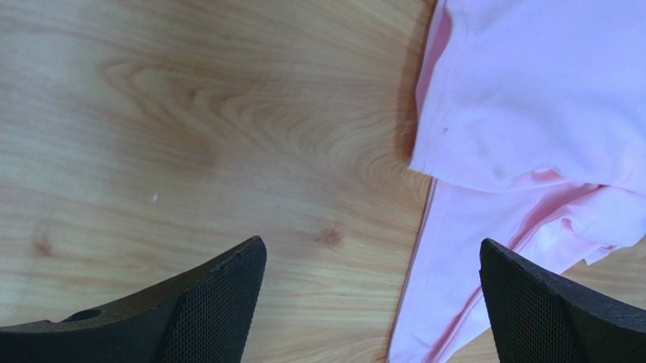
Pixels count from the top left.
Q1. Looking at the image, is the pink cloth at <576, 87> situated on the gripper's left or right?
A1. Going by the photo, right.

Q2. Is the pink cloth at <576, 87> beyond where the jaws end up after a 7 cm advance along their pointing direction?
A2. Yep.

